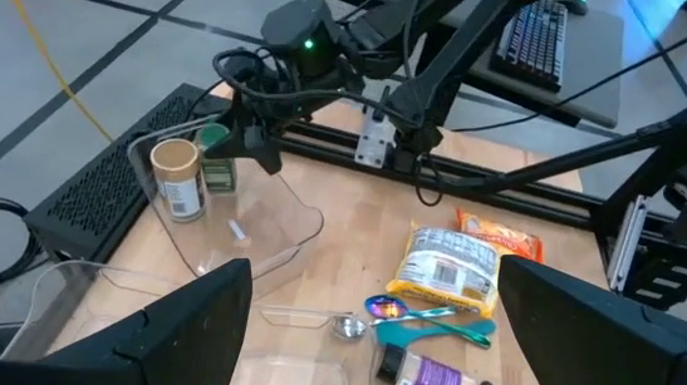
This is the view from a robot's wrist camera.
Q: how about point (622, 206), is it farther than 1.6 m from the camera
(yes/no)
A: no
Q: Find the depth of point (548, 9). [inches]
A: about 43.1 in
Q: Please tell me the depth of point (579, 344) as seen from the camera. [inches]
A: about 3.0 in
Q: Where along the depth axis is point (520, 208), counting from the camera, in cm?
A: about 70.8 cm
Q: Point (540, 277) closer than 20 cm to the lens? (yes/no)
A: yes
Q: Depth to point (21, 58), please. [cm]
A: about 207.0 cm
